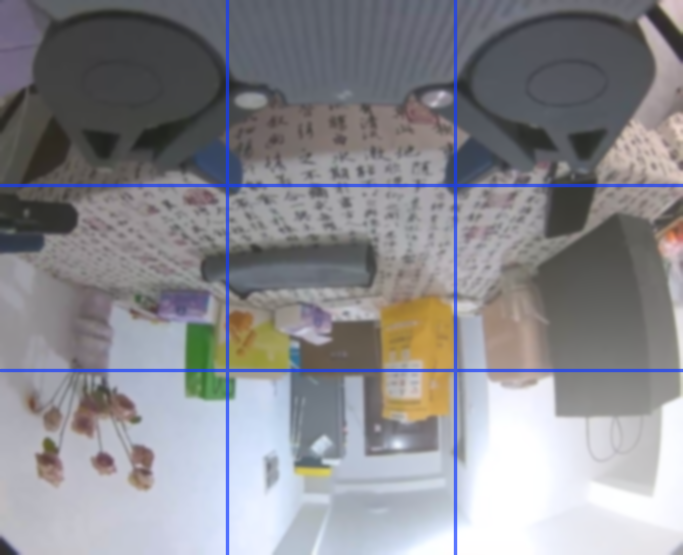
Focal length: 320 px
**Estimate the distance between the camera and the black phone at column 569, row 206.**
350 mm.

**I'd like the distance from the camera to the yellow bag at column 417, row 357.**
742 mm.

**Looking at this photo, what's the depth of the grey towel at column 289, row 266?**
501 mm.

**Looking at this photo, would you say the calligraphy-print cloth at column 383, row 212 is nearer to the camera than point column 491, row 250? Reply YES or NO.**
YES.

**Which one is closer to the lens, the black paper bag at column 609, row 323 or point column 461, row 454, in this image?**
The black paper bag at column 609, row 323.

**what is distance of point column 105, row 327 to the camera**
690 mm.

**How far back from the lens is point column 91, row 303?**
669 mm.

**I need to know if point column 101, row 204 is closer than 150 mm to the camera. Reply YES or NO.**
NO.

